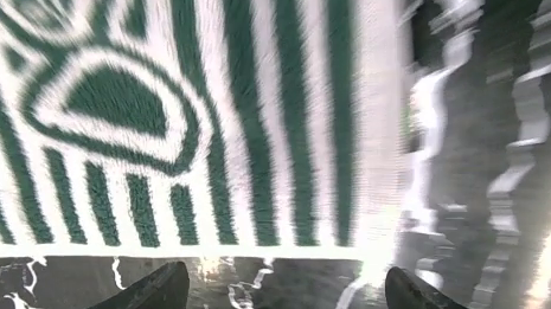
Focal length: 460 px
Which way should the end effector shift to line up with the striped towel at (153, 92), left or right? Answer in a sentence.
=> The striped towel at (153, 92) is positioned to the gripper's left.
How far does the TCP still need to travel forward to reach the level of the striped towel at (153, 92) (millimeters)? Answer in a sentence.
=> Depth-wise, along the approach, the striped towel at (153, 92) lies in front of the fingers by 61 mm.
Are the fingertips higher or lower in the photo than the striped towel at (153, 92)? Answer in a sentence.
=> In the photo, the fingertips appear lower than the striped towel at (153, 92).
